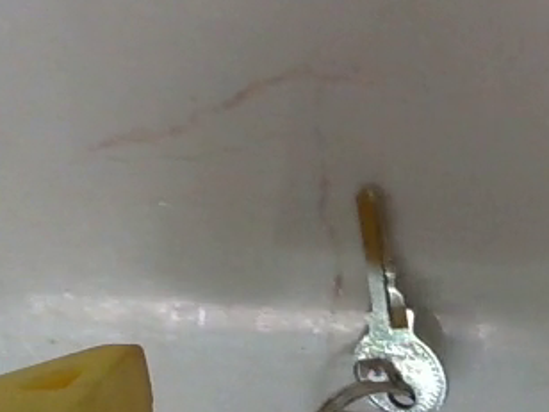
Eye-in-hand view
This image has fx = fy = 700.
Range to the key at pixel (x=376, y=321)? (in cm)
approx. 11.6 cm
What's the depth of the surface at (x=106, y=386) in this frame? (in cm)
approx. 8.6 cm
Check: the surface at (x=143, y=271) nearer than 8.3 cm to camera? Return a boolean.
false
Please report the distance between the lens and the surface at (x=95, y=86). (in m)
approx. 0.113 m
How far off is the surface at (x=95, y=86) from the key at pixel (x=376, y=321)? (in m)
approx. 0.059 m
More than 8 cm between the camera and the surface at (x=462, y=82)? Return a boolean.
true
